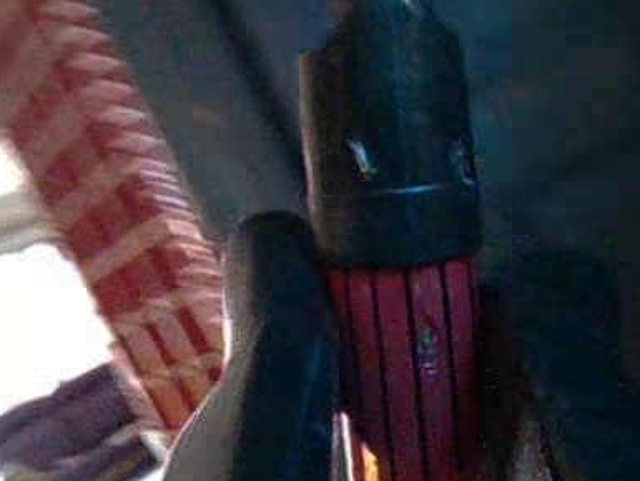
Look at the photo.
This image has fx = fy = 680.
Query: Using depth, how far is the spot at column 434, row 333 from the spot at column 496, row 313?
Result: ~0.8 cm
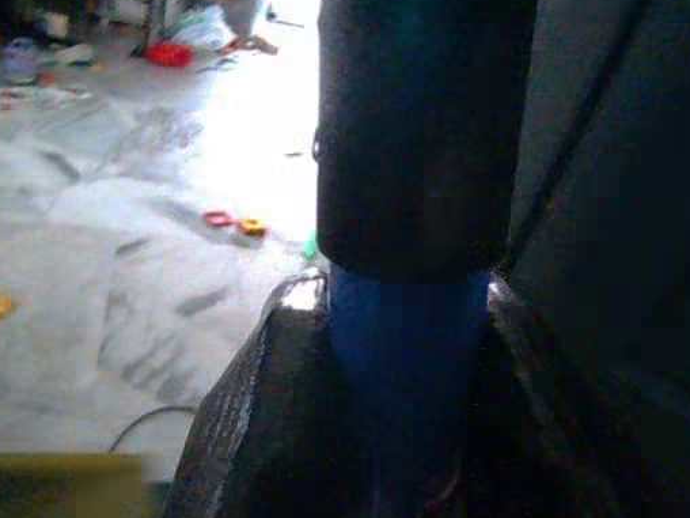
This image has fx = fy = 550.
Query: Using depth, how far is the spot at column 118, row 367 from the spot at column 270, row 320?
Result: ~114.4 cm
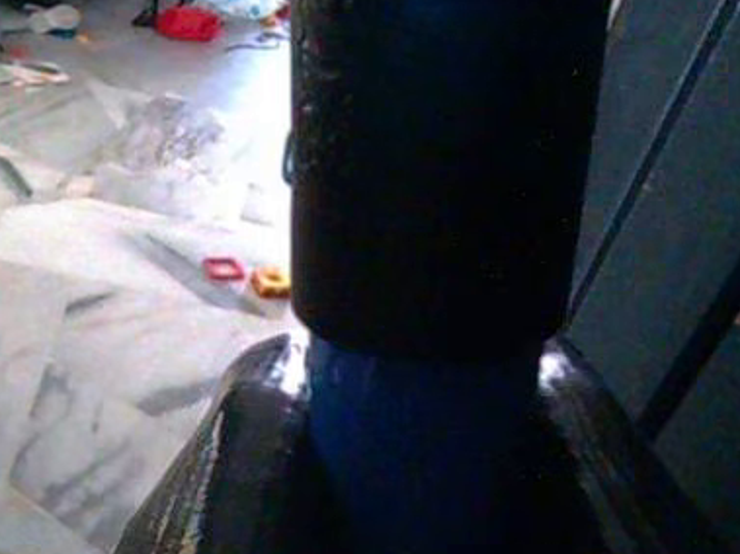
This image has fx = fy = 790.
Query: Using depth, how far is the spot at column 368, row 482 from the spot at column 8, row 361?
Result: ~127.4 cm
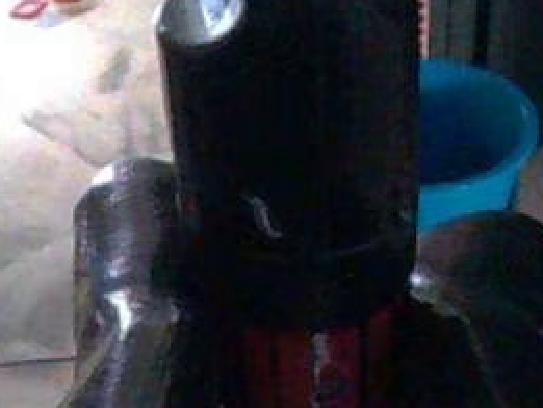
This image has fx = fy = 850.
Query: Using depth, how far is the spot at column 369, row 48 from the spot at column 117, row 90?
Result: ~157.3 cm
